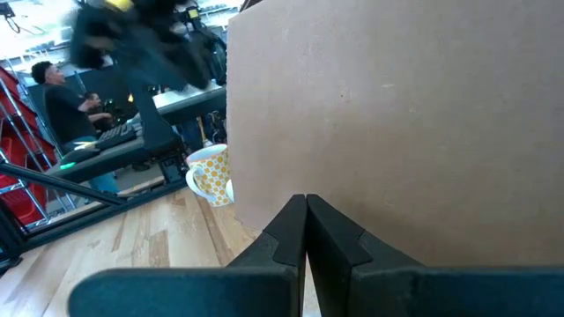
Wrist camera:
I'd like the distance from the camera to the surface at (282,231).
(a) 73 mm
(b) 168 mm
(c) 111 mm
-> a
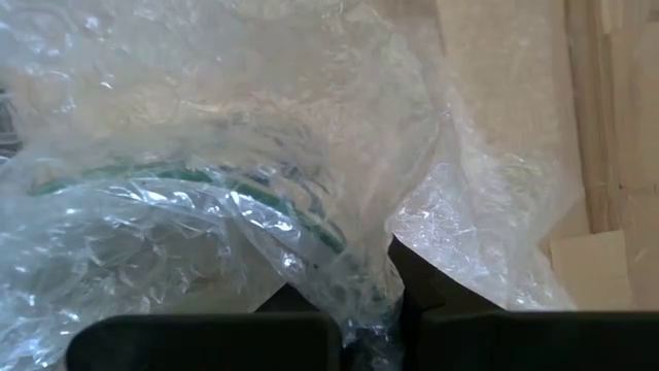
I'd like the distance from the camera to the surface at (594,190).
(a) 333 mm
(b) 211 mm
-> b
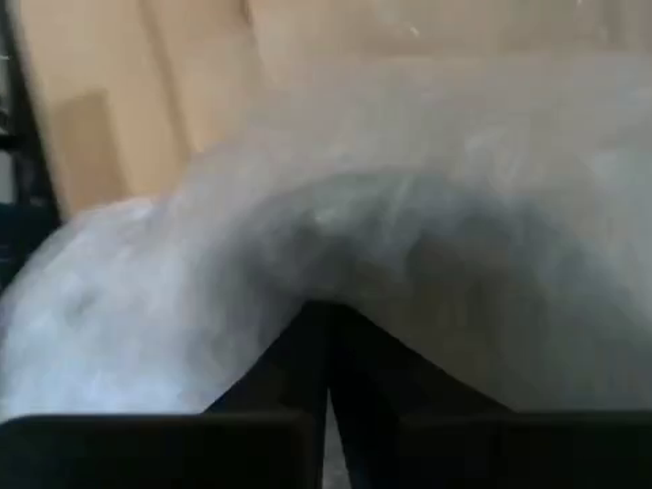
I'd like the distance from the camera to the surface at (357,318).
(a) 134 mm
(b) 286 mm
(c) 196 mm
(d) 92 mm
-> d
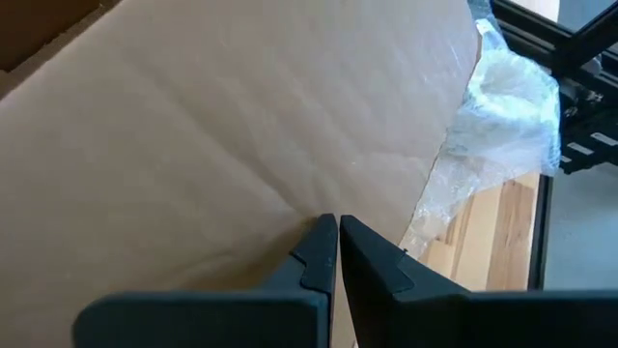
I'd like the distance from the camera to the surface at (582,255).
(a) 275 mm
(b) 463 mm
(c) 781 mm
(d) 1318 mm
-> d
